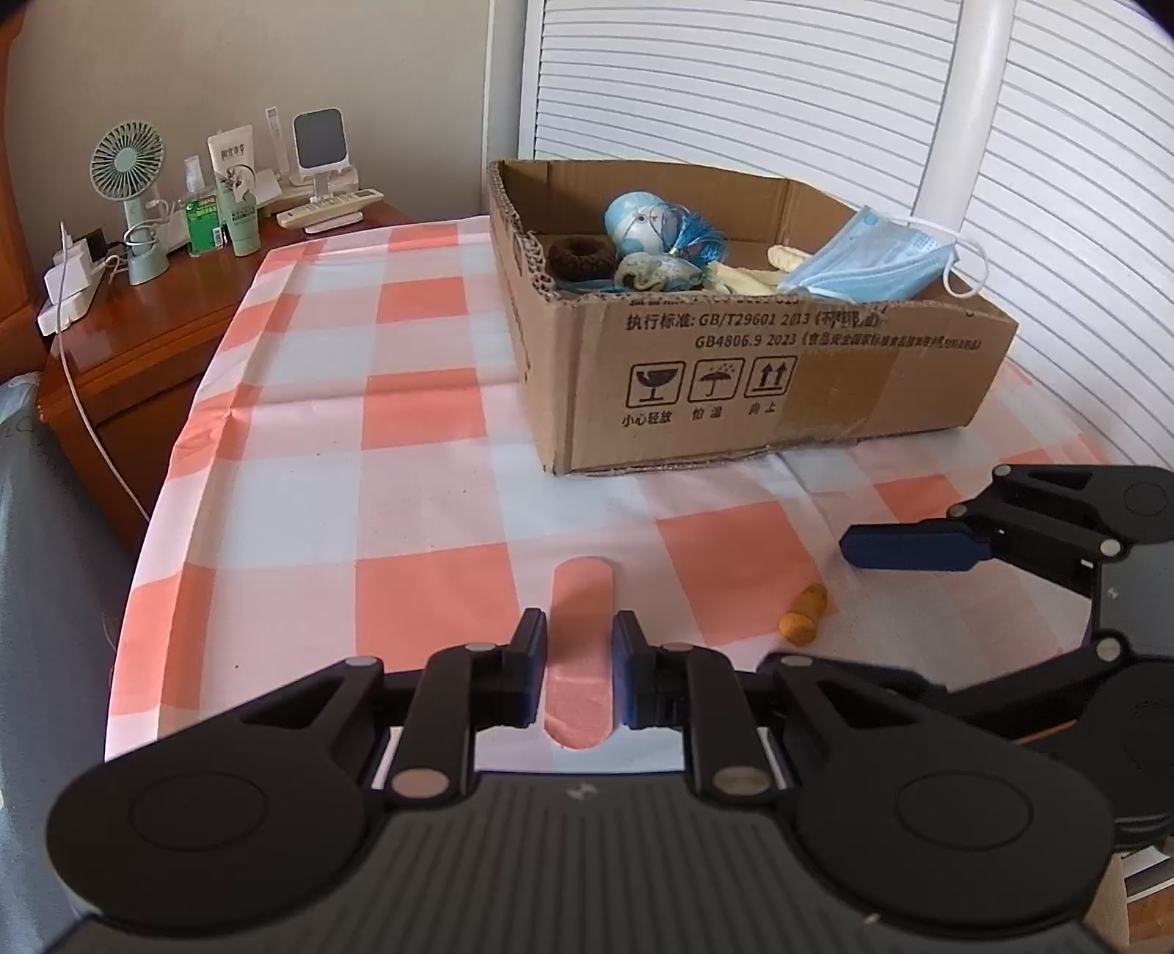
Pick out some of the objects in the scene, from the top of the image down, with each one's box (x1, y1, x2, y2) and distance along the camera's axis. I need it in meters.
green bottle: [183, 156, 225, 257]; 0.495 m
brown cardboard box: [490, 161, 1017, 473]; 0.185 m
green bottle: [216, 175, 260, 257]; 0.472 m
white remote control: [276, 189, 384, 230]; 0.547 m
blue white ball: [604, 192, 666, 258]; 0.310 m
blue face mask: [778, 207, 985, 303]; 0.227 m
dark brown fuzzy object: [547, 236, 619, 282]; 0.298 m

